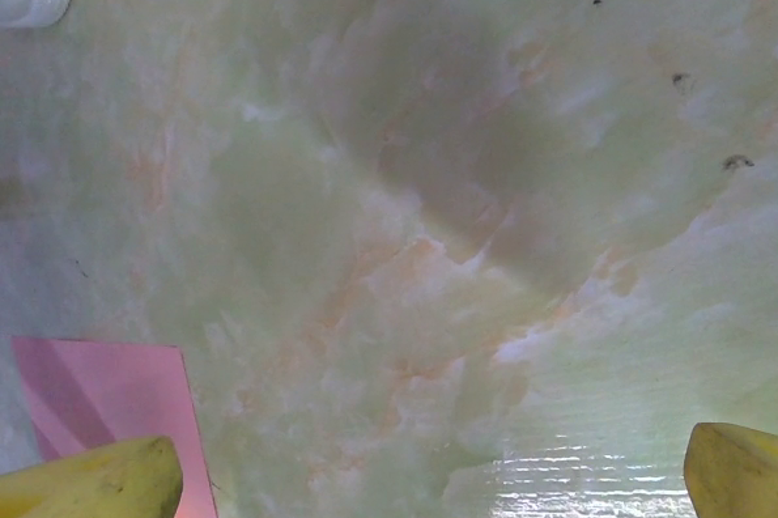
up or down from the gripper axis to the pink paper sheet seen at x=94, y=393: down
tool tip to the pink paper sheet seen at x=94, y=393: 25 cm
